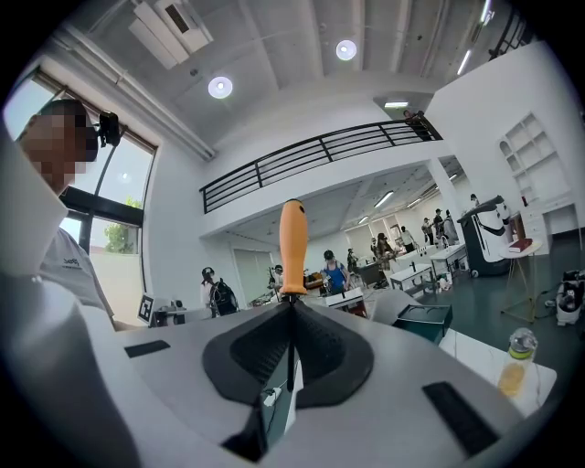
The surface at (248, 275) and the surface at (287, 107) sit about 496.2 centimeters from each other.
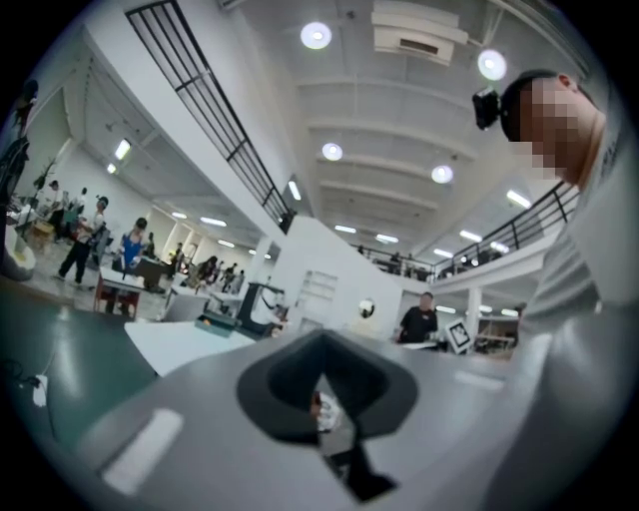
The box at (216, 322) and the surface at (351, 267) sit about 370.8 centimeters from each other.
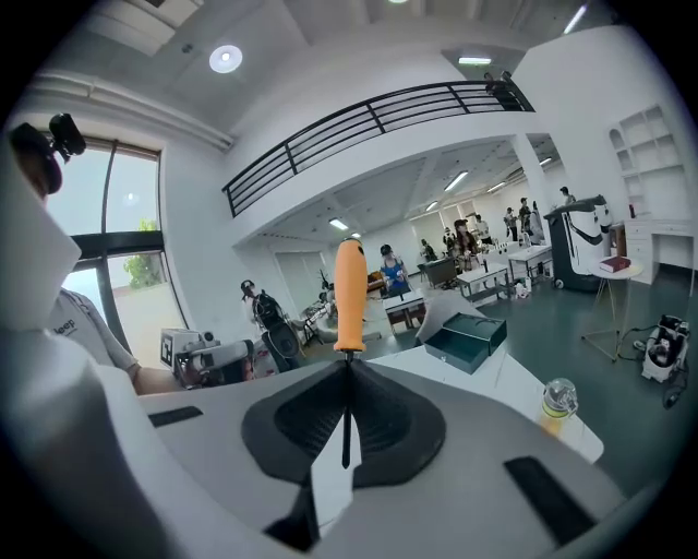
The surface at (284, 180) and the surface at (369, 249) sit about 394.7 centimeters from each other.
